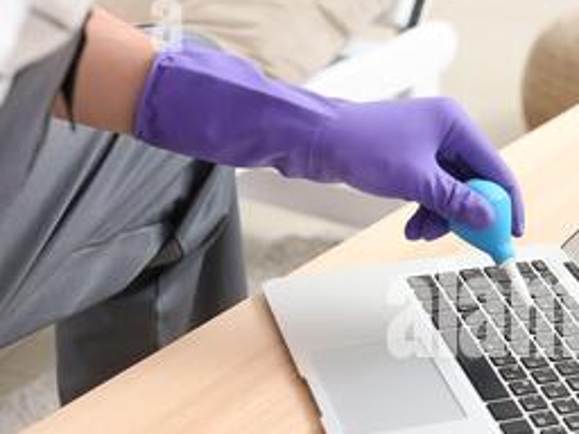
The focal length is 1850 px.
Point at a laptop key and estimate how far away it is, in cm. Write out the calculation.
Position in the image: (476, 365)
Edges: (448, 331), (498, 398)
Span in pixels = √((498 - 448)² + (398 - 331)²) = 84 px
Actual span ≈ 5.4 cm
Distance from the camera = focal length × actual span / span in pixels = 1850 × 5.4 / 84 = 118.9 cm
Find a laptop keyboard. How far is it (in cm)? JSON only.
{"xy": [550, 378], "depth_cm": 117.0}
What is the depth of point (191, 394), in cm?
117.7
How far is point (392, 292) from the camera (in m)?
1.263
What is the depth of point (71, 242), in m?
1.457
